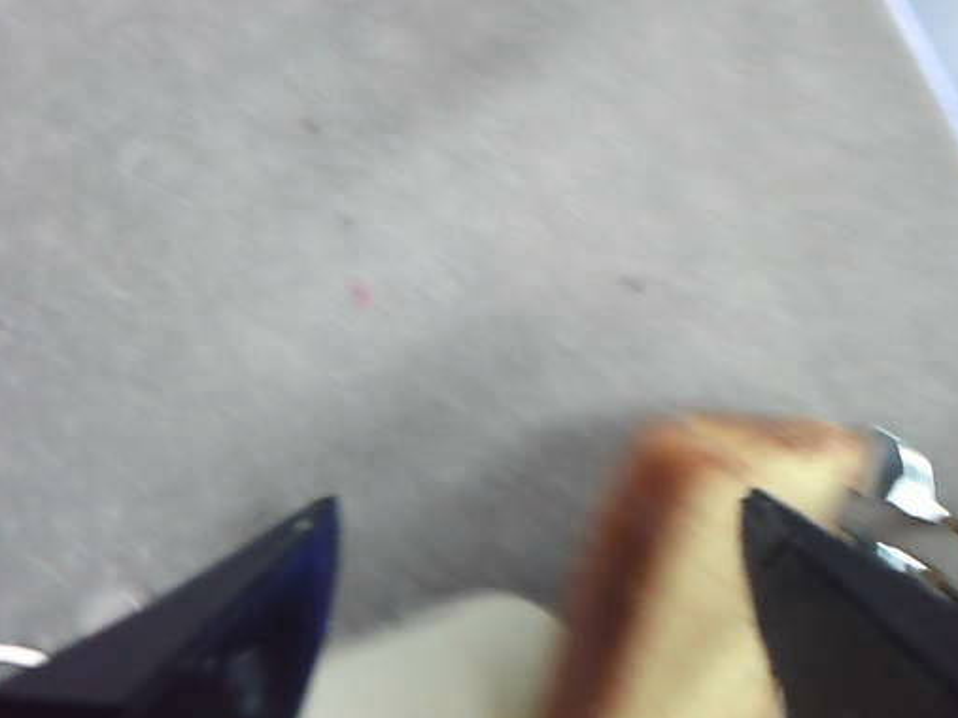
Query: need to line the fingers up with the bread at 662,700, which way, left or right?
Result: Right
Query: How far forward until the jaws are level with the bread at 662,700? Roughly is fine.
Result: Approx. 2in
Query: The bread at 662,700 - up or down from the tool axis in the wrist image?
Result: Down
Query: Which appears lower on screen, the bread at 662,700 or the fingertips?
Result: The bread at 662,700
